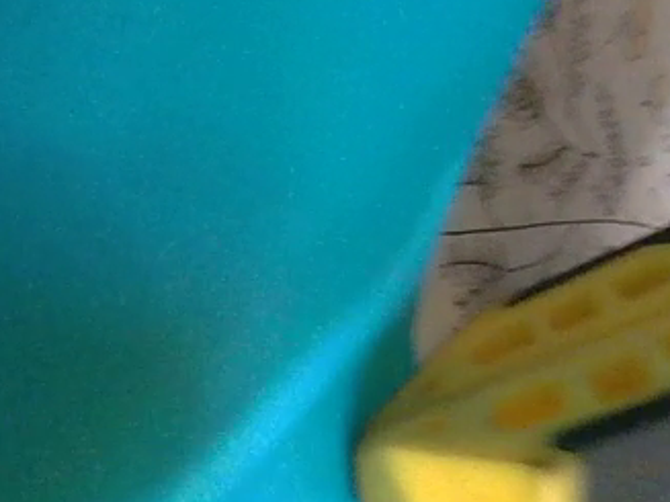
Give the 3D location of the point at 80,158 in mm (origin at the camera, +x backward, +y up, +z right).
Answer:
(-84, 10, -27)

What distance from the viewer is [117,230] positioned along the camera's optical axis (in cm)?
8.9

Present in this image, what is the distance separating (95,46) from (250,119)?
0.88 inches

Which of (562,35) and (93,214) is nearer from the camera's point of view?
(93,214)

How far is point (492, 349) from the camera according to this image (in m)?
0.127

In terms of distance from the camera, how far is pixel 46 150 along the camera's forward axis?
82 mm

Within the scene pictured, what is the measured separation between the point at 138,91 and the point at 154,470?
1.79 inches

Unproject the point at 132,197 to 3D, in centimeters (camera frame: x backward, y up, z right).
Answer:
(-9.0, 0.6, -2.3)

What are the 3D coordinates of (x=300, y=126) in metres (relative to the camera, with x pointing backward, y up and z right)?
(-0.106, 0.016, -0.005)

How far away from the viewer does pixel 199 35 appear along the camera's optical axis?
93 mm

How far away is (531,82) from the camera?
14.3cm

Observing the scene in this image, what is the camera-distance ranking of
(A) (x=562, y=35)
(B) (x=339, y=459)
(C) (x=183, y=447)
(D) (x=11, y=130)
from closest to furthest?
(D) (x=11, y=130), (C) (x=183, y=447), (B) (x=339, y=459), (A) (x=562, y=35)

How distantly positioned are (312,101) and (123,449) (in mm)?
50

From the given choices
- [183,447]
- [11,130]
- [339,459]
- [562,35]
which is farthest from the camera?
[562,35]

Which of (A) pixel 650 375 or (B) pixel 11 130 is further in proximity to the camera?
(A) pixel 650 375

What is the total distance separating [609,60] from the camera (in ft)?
0.530

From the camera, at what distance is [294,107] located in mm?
105

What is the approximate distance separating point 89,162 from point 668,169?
14.8 centimetres

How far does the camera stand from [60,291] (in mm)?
85

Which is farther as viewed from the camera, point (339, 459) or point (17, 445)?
point (339, 459)

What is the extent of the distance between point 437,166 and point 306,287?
3.2 centimetres

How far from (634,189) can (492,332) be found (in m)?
0.066

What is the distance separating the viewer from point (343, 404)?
120 millimetres
